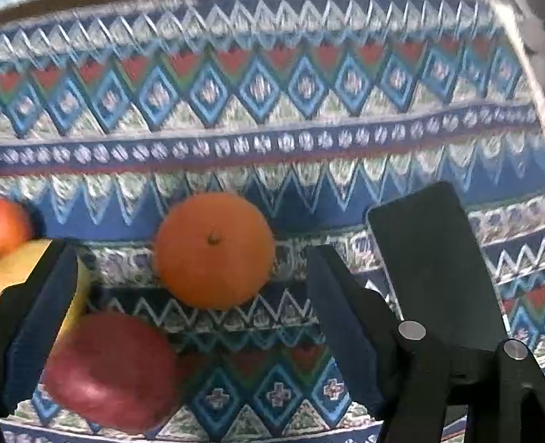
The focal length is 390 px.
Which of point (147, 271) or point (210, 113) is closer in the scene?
point (147, 271)

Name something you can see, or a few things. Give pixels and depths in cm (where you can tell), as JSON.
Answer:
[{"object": "black phone", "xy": [439, 268], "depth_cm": 24.5}, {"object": "mango", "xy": [16, 274]}]

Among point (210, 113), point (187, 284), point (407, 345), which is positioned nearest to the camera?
point (407, 345)

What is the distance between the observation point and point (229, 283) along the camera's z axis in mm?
199

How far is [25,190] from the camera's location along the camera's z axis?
0.775 feet

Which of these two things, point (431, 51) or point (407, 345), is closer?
point (407, 345)

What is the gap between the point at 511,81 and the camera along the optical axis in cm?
27.1

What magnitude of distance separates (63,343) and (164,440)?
9.0 cm

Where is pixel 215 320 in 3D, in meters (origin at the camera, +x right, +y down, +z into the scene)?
(-0.033, 0.062, 0.237)

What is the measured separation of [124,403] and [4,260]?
0.337ft

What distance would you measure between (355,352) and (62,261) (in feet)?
0.262

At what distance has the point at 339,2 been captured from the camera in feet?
0.872

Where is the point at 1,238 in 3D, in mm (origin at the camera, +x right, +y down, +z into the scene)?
(-156, 16, 191)

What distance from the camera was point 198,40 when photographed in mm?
255

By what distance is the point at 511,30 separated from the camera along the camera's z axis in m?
0.285

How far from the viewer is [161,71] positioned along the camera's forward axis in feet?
0.841

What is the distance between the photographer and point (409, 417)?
0.205ft

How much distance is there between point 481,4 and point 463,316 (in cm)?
26.0
